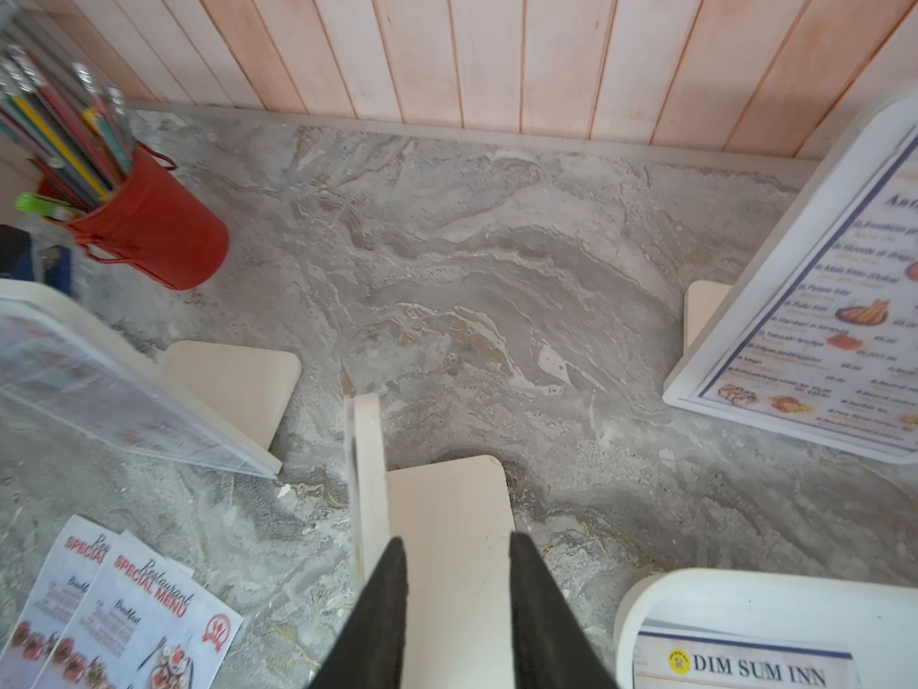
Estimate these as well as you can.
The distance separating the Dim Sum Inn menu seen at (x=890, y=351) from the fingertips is 10.7 in.
